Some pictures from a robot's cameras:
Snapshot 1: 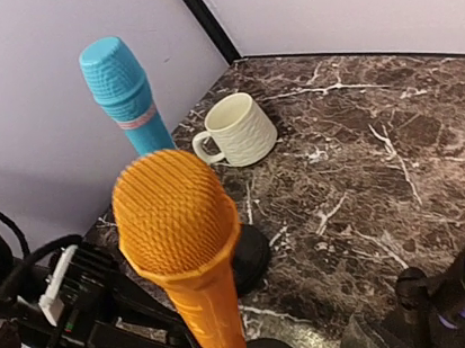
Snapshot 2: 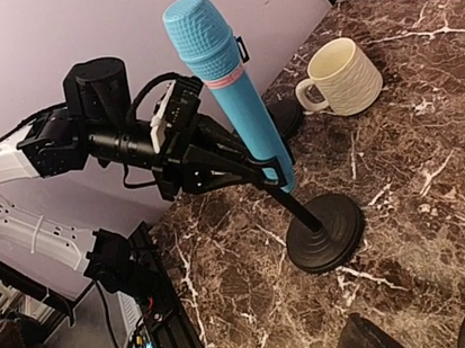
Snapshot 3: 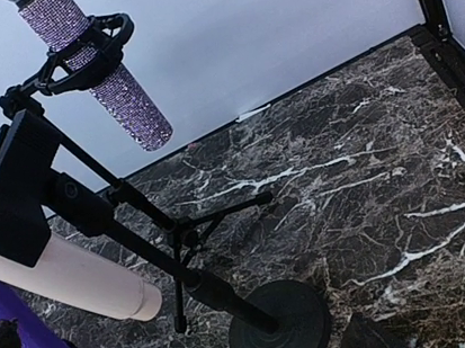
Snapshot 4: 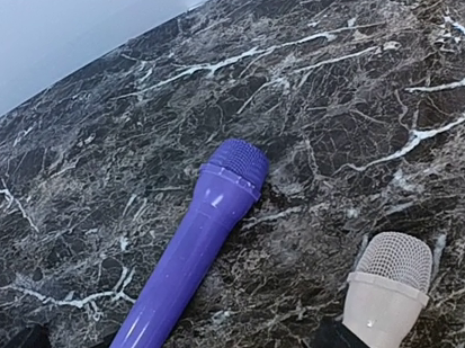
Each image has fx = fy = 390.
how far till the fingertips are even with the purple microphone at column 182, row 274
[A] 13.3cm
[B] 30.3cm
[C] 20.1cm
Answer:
[A] 13.3cm
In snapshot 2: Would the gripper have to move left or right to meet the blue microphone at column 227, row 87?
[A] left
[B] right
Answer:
[B] right
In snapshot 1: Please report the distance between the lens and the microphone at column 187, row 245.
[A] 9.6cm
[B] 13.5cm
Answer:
[B] 13.5cm
